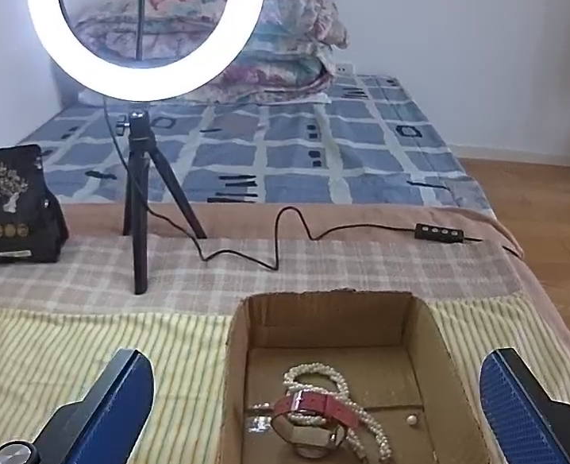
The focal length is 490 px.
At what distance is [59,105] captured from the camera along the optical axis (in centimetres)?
123.6

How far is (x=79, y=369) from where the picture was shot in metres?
0.427

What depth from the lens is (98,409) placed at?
3.53 inches

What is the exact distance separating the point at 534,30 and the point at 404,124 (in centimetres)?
86.9

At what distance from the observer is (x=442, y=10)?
1539mm

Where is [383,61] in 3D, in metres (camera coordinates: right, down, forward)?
(0.349, -0.610, 1.652)

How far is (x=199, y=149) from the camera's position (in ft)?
3.164

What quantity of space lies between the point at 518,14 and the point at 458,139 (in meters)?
0.543

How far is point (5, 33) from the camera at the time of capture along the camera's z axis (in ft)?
2.993

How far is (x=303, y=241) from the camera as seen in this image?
637 millimetres

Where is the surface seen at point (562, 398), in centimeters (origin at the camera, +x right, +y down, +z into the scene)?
(25.8, 15.9, 38.7)

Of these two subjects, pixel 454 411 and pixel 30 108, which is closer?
pixel 454 411

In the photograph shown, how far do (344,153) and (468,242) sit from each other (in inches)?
15.27

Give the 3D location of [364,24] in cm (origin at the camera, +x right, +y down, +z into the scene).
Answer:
(27.2, -72.5, 158.5)

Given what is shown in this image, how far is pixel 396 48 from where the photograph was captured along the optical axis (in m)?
1.623

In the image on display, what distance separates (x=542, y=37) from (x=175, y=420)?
1802mm

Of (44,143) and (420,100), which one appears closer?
(44,143)

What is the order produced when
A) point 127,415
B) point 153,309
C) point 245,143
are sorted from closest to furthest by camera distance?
point 127,415 → point 153,309 → point 245,143

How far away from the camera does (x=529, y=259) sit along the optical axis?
1201 millimetres

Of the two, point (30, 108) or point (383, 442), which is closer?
point (383, 442)

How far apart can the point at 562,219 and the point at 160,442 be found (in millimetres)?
1444

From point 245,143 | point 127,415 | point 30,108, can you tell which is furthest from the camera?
point 30,108
